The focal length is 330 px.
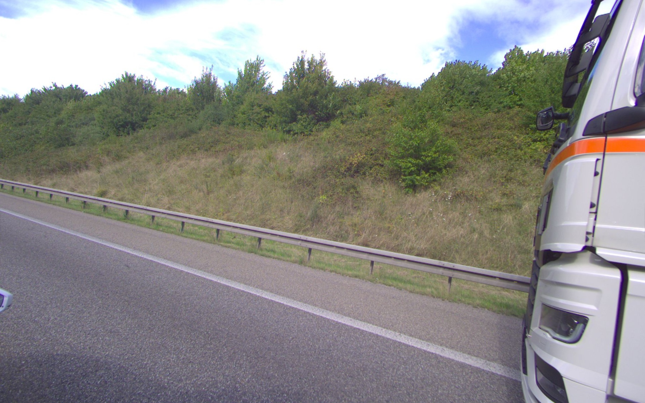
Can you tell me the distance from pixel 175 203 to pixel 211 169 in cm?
459

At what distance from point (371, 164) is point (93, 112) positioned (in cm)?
4621

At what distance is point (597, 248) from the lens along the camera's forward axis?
1852mm

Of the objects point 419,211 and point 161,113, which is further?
point 161,113

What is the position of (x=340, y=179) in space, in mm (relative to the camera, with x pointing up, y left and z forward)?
(1536, -829, 17078)

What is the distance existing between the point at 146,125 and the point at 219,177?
2250 centimetres

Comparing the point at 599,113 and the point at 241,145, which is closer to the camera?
the point at 599,113

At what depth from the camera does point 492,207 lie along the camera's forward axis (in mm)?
13160

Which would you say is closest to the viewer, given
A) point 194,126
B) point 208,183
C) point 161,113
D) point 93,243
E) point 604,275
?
point 604,275

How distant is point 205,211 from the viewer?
16.9 meters

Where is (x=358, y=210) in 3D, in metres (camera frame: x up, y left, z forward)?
(0.02, -1.55, 15.00)

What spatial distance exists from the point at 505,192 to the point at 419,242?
512 centimetres

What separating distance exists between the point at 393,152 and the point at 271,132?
1412 cm

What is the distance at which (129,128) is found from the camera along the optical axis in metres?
37.9

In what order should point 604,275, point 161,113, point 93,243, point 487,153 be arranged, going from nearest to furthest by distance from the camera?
1. point 604,275
2. point 93,243
3. point 487,153
4. point 161,113

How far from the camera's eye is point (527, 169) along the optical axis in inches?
605

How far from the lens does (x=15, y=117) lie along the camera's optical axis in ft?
182

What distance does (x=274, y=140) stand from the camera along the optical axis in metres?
27.0

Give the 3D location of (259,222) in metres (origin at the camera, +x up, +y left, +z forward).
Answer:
(-0.52, 2.93, 15.08)

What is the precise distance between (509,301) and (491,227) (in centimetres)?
424

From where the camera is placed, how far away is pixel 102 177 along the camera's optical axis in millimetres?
25680

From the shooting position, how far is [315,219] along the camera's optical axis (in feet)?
46.7

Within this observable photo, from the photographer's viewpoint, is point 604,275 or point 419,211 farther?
point 419,211
